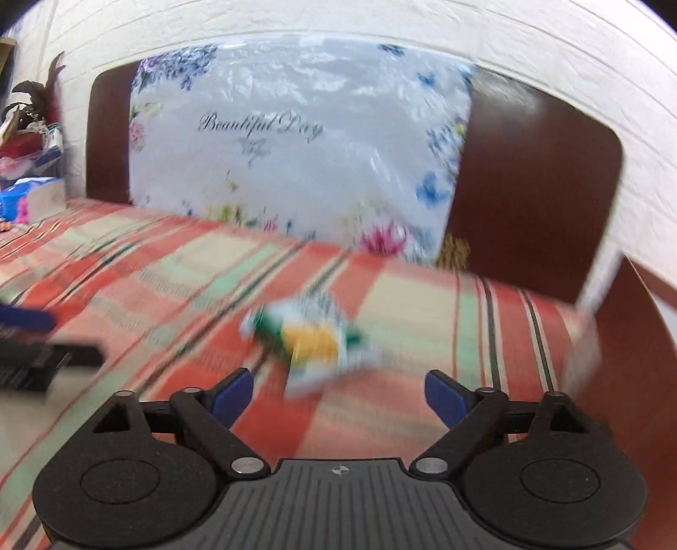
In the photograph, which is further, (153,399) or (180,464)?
(153,399)

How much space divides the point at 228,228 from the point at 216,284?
0.439 feet

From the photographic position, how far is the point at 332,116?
30.5 centimetres

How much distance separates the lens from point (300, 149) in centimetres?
32.9

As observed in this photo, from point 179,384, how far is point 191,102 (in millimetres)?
369

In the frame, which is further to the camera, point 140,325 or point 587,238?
point 587,238

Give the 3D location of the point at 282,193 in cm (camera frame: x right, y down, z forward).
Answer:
(-7.2, -12.5, 35.7)

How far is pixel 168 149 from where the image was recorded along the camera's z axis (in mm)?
361

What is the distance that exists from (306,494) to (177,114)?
1.509 feet

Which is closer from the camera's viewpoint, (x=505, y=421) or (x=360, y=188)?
(x=505, y=421)

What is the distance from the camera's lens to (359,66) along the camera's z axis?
273 mm

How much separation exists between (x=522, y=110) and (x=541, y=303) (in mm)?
214

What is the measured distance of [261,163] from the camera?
0.346 meters

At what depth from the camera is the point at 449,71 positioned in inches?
10.00

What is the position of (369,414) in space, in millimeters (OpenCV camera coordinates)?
(14, 63, 161)

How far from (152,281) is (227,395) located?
185mm

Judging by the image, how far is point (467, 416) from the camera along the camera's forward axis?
7.6 cm

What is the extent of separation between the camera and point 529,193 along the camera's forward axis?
0.949 ft

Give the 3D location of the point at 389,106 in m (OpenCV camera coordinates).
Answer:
(0.050, -0.204, 0.287)

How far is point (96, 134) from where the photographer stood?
14.84 inches

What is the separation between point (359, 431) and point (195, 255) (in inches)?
8.81

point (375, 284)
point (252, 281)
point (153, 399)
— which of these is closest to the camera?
point (153, 399)

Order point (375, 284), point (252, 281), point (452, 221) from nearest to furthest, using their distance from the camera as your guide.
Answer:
point (252, 281), point (375, 284), point (452, 221)
